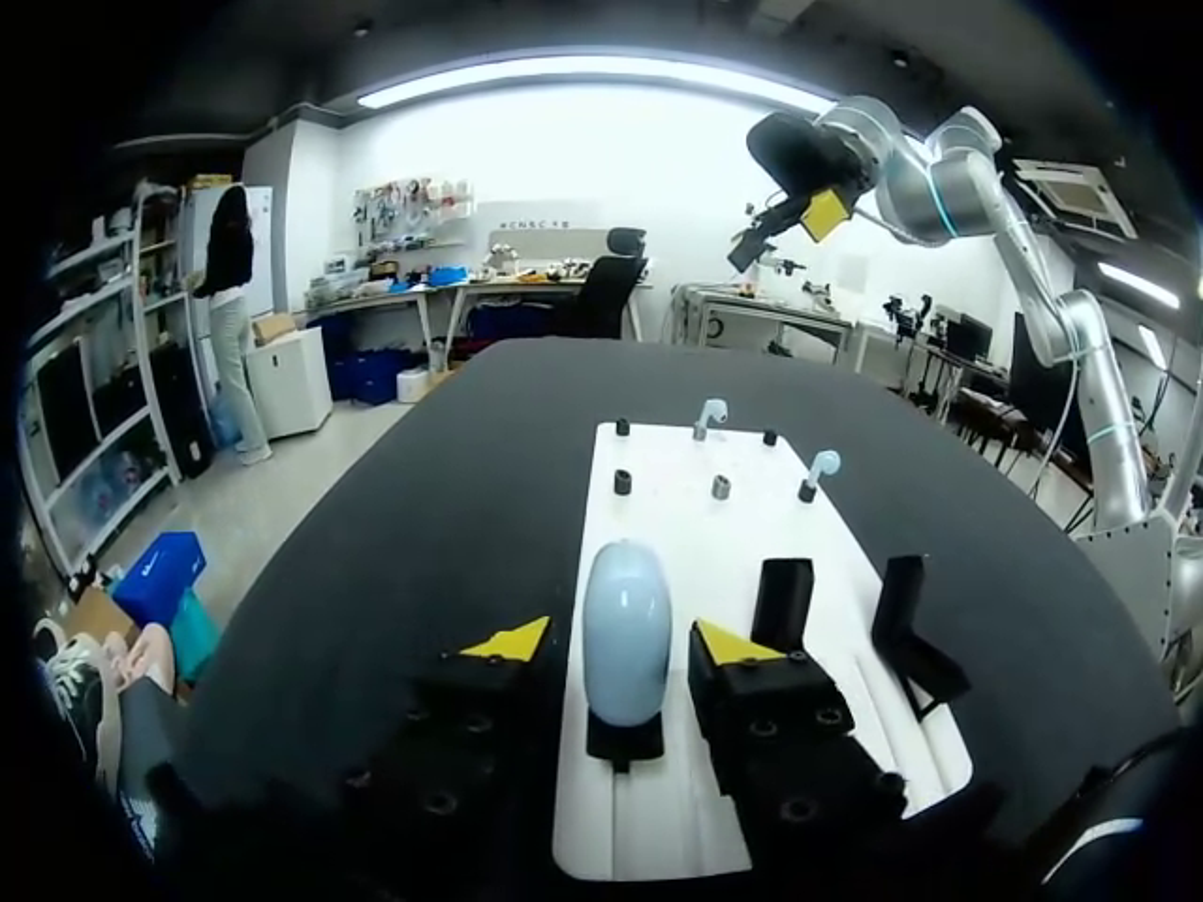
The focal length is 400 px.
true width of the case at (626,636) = 0.022 meters
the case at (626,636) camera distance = 0.091 meters
